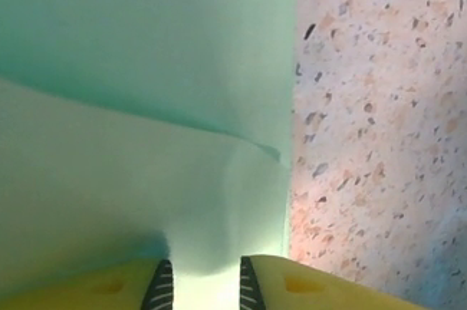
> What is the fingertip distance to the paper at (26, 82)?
1.9in
